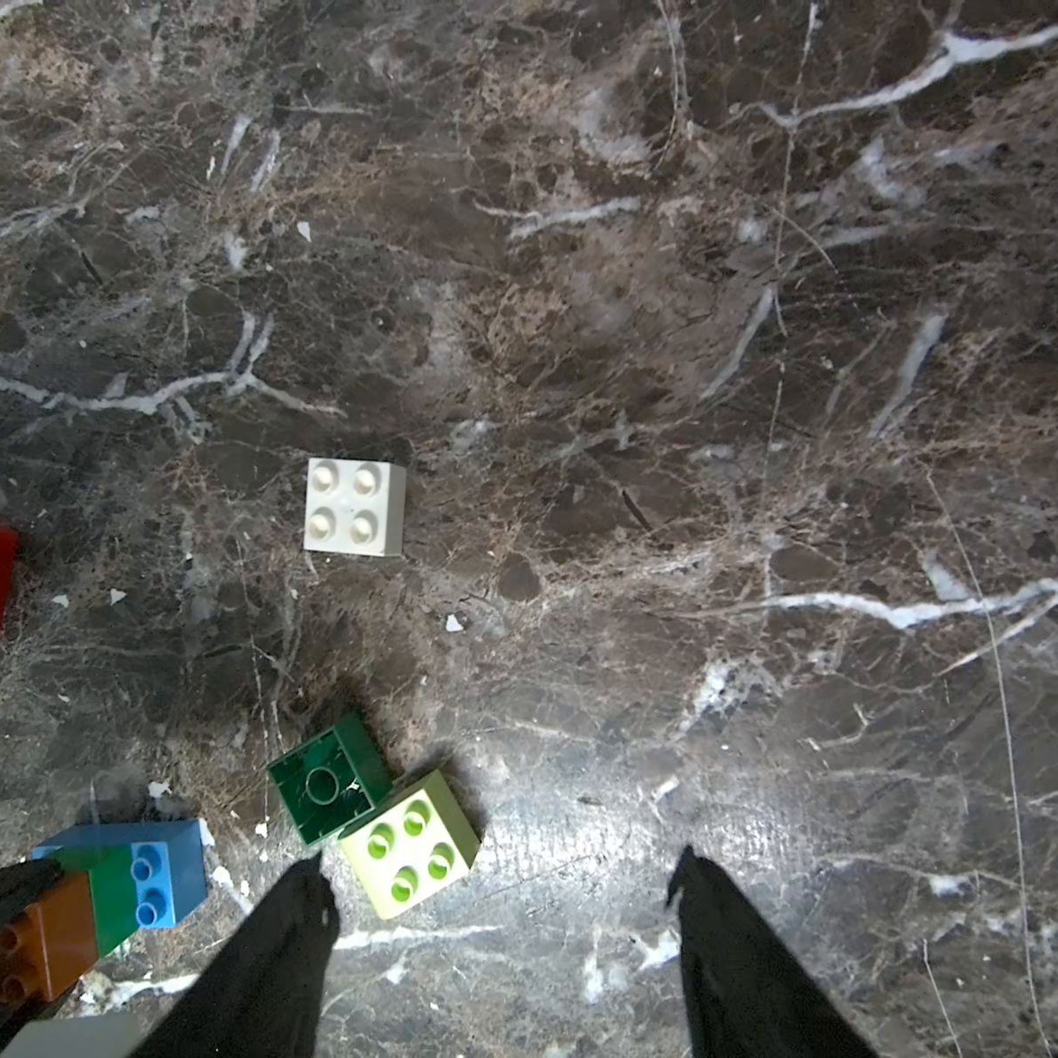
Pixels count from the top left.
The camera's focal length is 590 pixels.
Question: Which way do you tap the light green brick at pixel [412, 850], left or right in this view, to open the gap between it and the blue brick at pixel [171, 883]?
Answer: right

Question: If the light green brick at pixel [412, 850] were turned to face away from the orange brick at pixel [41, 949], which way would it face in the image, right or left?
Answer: right

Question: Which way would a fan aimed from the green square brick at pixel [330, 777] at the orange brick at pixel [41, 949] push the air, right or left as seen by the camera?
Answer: left

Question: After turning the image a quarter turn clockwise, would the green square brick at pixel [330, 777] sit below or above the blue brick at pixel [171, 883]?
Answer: below

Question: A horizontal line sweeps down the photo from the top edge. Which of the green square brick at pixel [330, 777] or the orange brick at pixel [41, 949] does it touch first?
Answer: the green square brick

